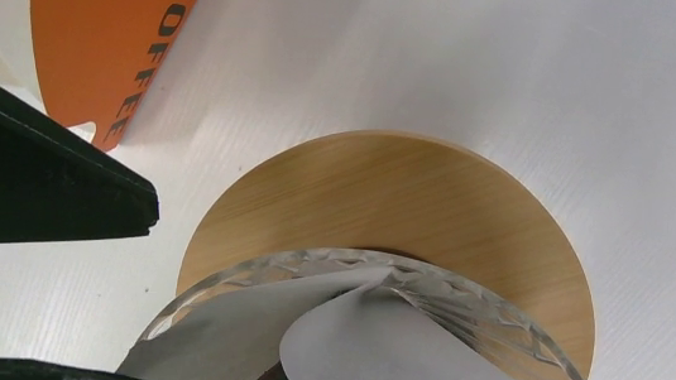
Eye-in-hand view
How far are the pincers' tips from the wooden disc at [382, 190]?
4.1 centimetres
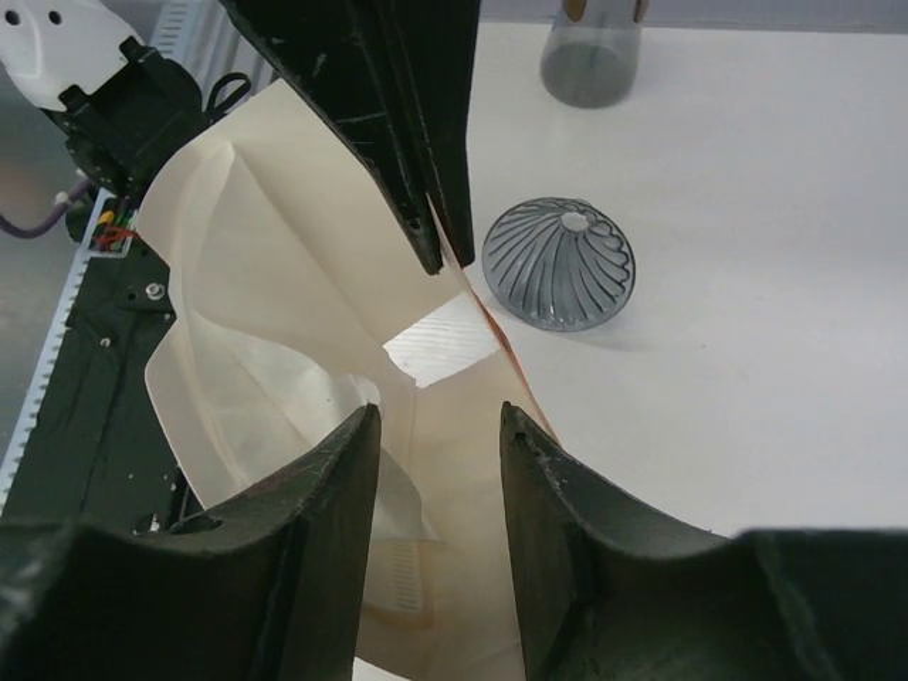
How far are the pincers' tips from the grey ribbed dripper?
31.6 centimetres
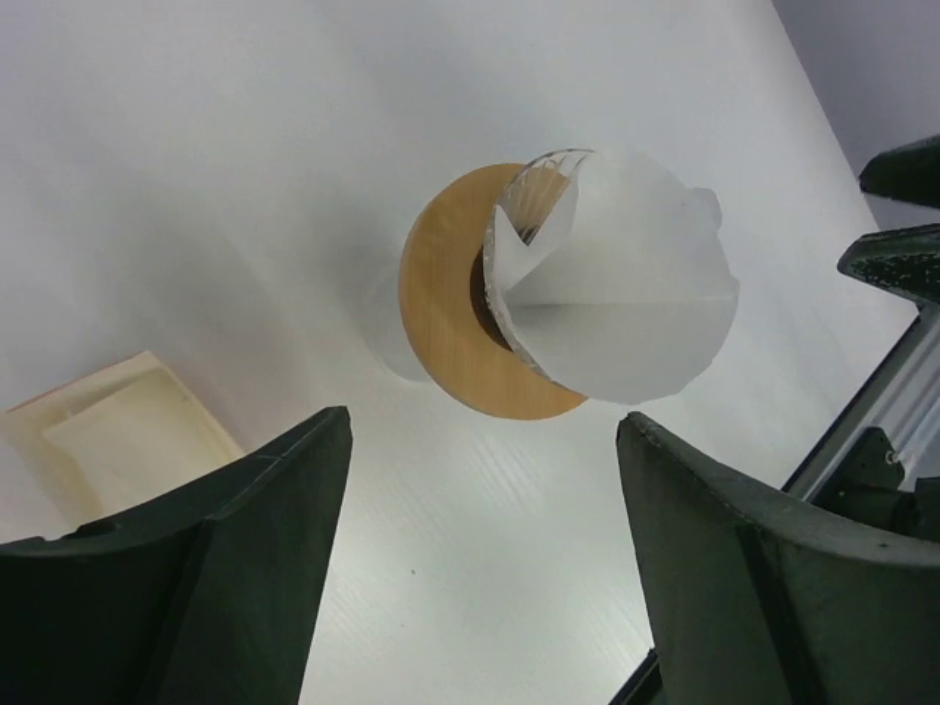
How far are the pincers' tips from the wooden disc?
10.5 centimetres
